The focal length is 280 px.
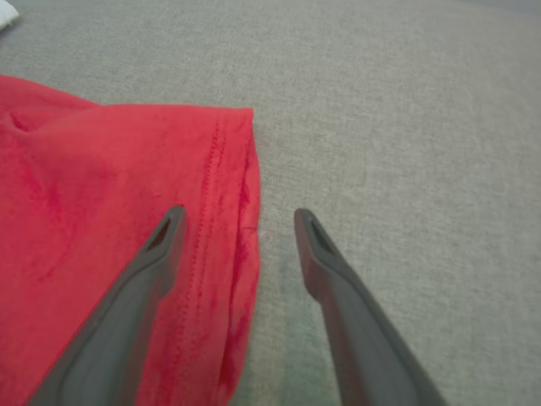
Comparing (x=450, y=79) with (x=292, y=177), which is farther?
(x=450, y=79)

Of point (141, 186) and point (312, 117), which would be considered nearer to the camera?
point (141, 186)

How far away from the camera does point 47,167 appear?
0.112 metres

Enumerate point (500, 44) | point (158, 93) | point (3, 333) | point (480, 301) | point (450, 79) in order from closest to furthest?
point (3, 333)
point (480, 301)
point (158, 93)
point (450, 79)
point (500, 44)

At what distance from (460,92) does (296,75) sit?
0.102 meters

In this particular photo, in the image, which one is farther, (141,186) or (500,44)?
(500,44)

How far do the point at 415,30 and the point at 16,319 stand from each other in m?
0.292

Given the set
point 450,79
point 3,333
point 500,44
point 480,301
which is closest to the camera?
point 3,333

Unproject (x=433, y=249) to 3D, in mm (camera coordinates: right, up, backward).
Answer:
(73, -21, -130)

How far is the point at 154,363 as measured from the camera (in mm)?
96

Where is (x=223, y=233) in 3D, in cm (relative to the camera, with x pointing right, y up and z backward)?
(-2.1, -1.3, -11.8)

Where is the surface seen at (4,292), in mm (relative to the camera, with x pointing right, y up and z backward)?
(-108, -37, -98)

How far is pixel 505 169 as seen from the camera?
15.4 centimetres

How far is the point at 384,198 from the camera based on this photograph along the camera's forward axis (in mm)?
139

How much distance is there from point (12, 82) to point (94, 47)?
0.194 feet

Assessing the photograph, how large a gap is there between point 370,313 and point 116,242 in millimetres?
97

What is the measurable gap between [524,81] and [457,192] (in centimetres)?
11.6

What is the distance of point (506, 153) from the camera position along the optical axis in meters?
0.158

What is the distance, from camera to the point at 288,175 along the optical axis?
13.9 cm

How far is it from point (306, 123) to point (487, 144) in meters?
0.101

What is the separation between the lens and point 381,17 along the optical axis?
21.5 cm

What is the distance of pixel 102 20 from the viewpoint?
0.191 metres

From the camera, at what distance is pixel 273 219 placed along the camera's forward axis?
0.130 m
